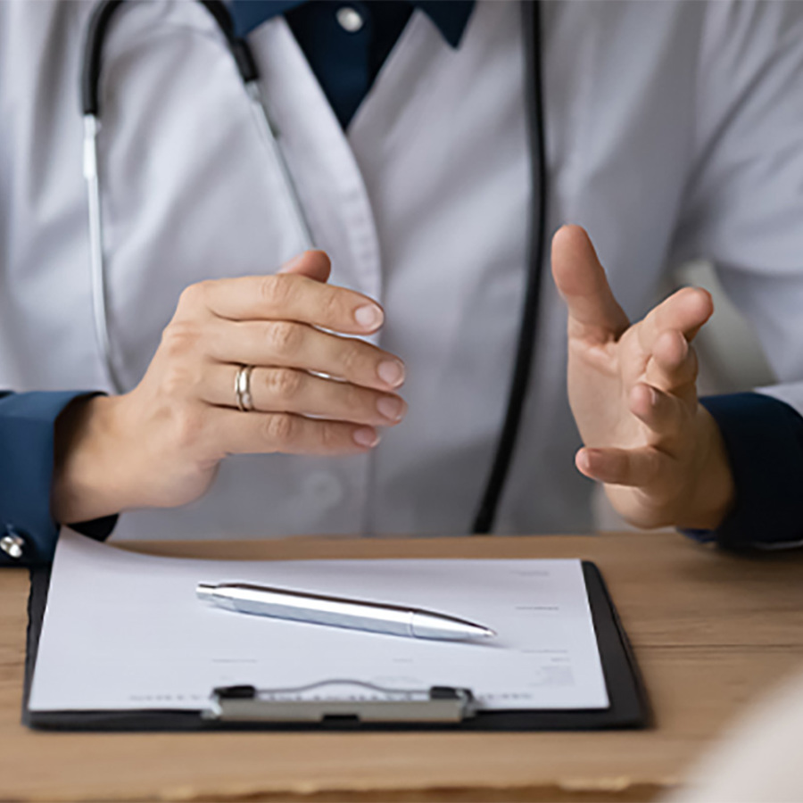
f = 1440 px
- Range to the black clipboard located at column 178, row 722?
- 0.512 meters
- How far from the camera would you say the spot at pixel column 721, row 408 is?
- 0.712 meters
- Does the camera see the spot at pixel column 686, row 550 at a greater distance than the clipboard clip?
- yes
- What depth would a depth sensor at the camera report for the white paper?
- 0.556 meters
- In this picture, how far from the camera is the silver pen located at column 337, row 612?
- 0.571 meters
- Of the spot at pixel column 299, row 347 and the spot at pixel column 543, row 163, which sits deeper in the scene?
- the spot at pixel column 543, row 163
- Distance of the white paper located at column 212, row 646 relative to the spot at pixel column 721, row 408?
- 0.293 meters
